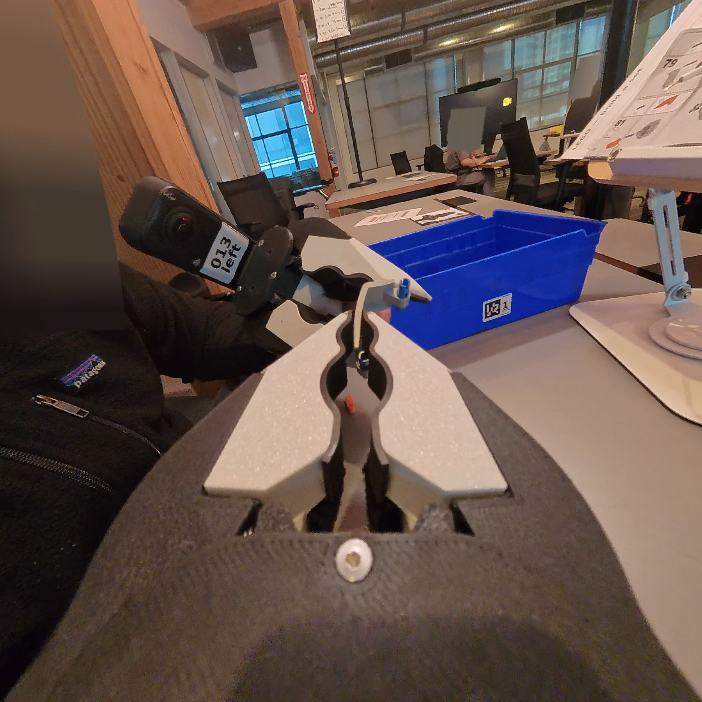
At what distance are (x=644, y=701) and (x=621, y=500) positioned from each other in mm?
228

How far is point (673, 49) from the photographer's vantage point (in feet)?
1.029

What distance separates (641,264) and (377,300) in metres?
0.556

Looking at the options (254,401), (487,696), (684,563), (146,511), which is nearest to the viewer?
(487,696)

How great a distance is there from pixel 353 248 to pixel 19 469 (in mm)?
256

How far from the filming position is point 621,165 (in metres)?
0.295

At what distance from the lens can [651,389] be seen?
0.888 feet

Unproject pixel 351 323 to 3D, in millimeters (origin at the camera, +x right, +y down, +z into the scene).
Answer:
(0, -11, 122)

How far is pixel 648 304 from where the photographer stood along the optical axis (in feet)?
1.229

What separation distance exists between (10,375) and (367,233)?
3.685 ft

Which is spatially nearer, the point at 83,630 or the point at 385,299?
the point at 83,630

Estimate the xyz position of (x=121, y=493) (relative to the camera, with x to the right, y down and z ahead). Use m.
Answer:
(-0.181, 0.111, 0.256)

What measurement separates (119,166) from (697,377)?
85.0 cm

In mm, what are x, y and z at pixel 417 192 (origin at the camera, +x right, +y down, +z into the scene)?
(391, -931, 1799)

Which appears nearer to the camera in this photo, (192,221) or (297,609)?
(297,609)

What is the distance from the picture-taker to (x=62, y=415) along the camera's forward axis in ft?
0.813

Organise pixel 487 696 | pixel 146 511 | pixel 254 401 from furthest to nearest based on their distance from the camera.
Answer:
pixel 254 401, pixel 146 511, pixel 487 696

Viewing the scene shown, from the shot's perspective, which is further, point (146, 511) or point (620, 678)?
point (146, 511)

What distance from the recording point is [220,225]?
0.714 feet

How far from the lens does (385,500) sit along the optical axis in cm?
23.8

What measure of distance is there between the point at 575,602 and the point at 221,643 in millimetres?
50

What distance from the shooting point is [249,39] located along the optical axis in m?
4.607

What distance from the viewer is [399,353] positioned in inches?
4.06
